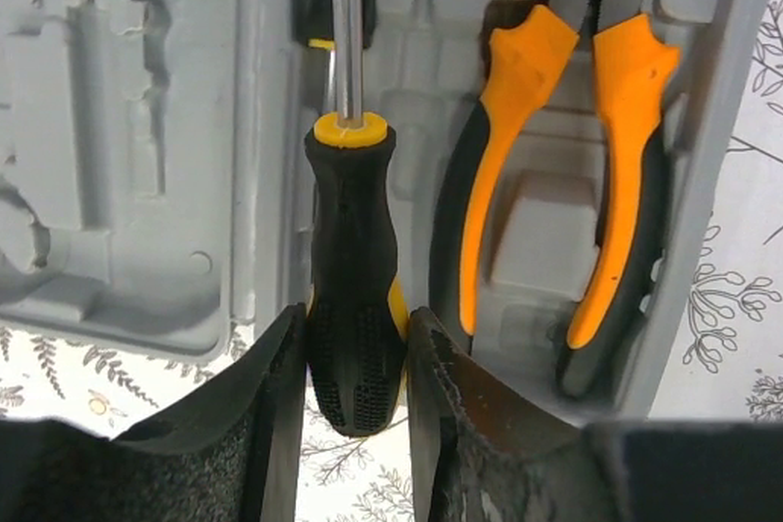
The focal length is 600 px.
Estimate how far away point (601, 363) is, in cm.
17.1
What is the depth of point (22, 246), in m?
0.209
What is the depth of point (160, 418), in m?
0.080
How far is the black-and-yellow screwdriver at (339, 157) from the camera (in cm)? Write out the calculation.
Physical span ≈ 1.6 cm
Edge pixels: (308, 157), (390, 157)
Apparent span = 390 - 308 = 82 px
Distance from the camera = focal length × physical span / apparent span = 600 × 1.6 / 82 = 11.7 cm
